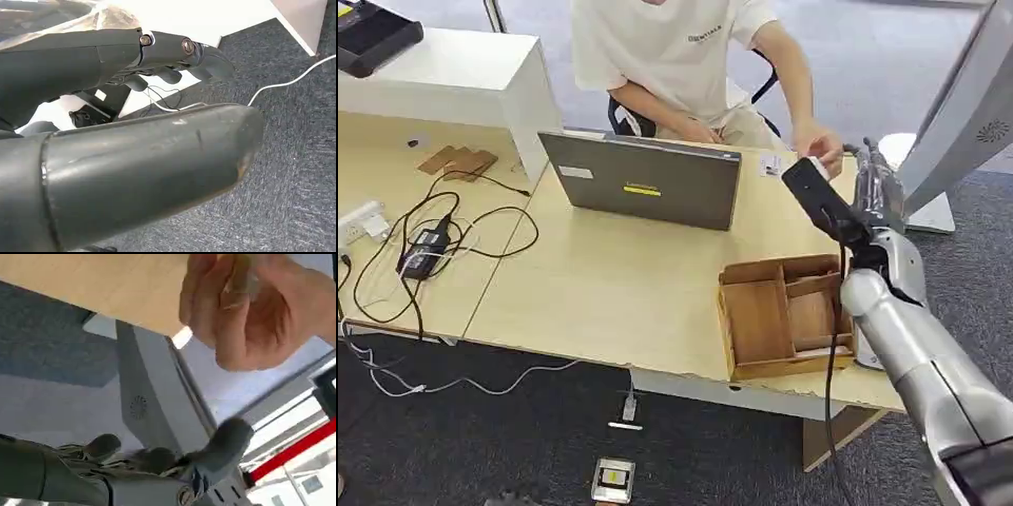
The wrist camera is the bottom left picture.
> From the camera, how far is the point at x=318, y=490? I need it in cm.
Approximately 328cm.
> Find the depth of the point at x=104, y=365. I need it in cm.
It's 196cm away.
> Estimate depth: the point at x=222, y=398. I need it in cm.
304cm or so.
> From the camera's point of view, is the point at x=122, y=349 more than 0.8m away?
yes
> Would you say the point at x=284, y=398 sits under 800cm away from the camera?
yes
